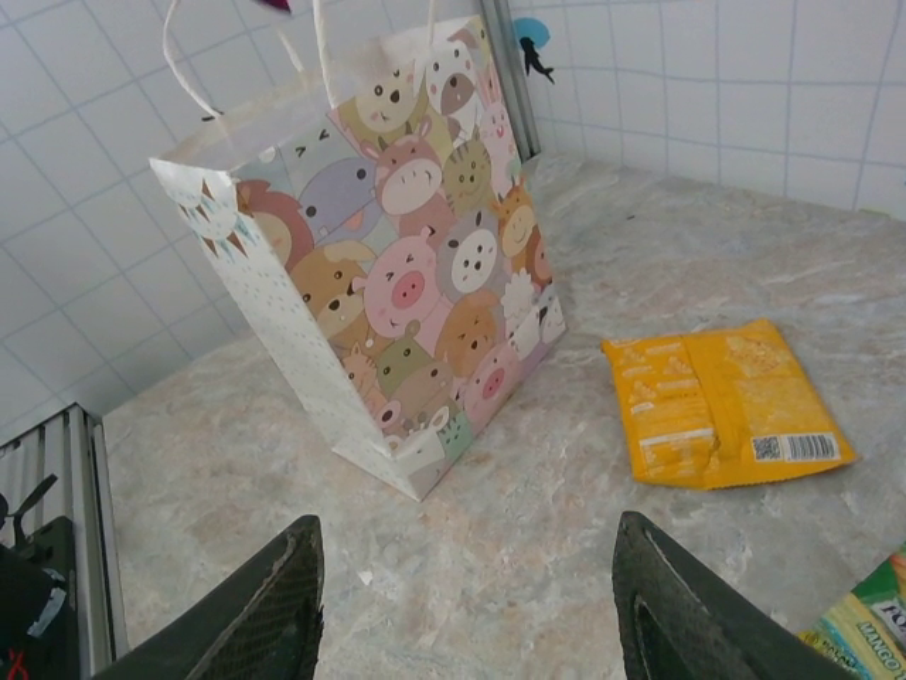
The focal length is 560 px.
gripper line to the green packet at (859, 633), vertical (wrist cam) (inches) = down by 6.1
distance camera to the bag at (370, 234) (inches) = 12.3
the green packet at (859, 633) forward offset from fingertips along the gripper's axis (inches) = 3.8
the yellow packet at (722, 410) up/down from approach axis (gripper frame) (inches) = down by 5.0
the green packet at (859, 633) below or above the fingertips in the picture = below
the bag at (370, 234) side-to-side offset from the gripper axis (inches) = left by 2.2
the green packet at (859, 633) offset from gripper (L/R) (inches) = right by 7.0
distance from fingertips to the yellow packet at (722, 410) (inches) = 12.5
